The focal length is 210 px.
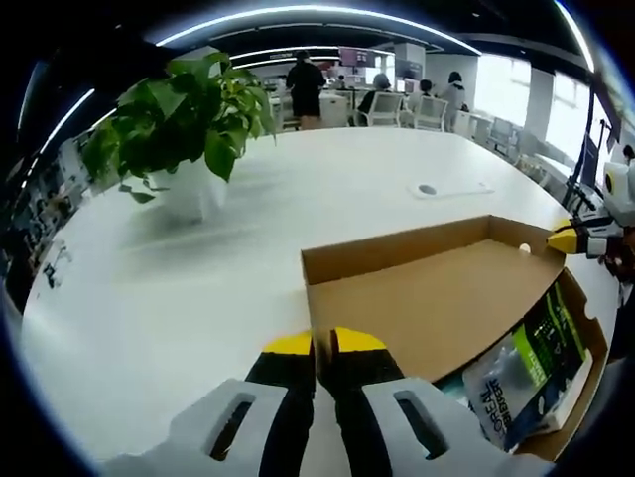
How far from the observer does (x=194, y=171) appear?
0.29 m

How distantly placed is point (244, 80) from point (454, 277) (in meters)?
0.46

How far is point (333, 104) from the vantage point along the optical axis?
8.111 feet

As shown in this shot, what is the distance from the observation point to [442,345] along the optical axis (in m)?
0.13

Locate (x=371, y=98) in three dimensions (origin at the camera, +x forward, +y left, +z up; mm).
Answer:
(2026, -541, 1613)

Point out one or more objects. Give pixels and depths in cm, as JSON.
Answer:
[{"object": "round white table", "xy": [198, 288], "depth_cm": 24.2}, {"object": "socket panel", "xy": [446, 189], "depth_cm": 42.3}, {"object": "potted green plant", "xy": [184, 129], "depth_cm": 21.1}, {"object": "brown cardboard shoe box", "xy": [427, 298], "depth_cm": 17.5}]

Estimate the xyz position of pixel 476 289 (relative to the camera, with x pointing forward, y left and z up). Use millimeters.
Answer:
(168, -154, -53)

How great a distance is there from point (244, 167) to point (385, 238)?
46.3 cm

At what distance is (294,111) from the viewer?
2.33 metres

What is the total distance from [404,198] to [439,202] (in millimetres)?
77

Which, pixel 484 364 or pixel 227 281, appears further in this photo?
pixel 227 281

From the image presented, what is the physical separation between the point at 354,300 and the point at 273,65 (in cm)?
662.0

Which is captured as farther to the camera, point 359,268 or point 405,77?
point 405,77

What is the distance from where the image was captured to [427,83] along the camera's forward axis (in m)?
2.17

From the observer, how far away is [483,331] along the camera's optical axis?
123 millimetres

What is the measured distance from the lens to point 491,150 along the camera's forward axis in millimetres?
3165

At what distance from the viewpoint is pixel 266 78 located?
452.2cm
